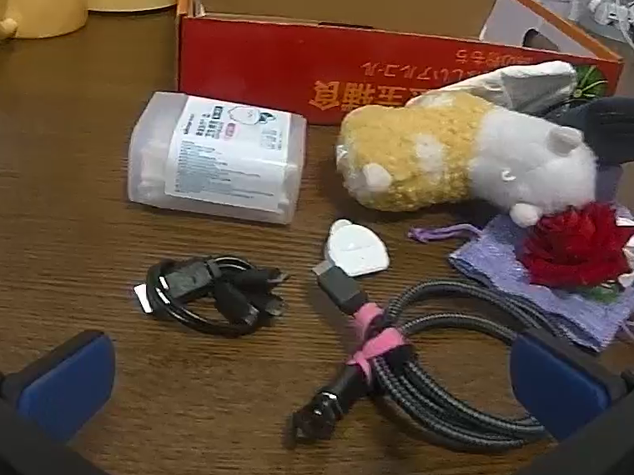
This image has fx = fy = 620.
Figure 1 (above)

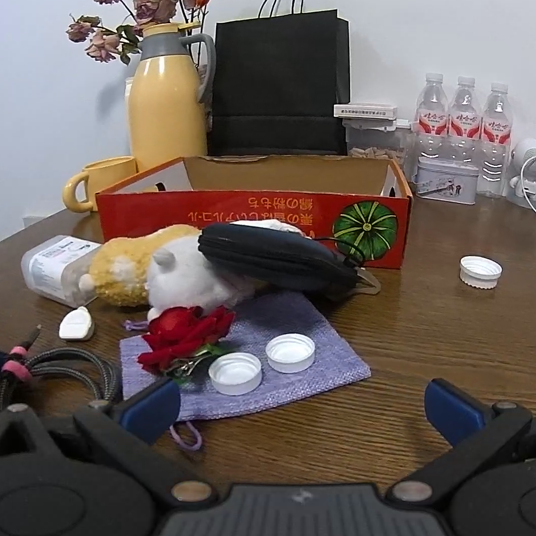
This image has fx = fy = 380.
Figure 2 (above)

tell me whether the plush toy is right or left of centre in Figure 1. right
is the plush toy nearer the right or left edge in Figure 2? left
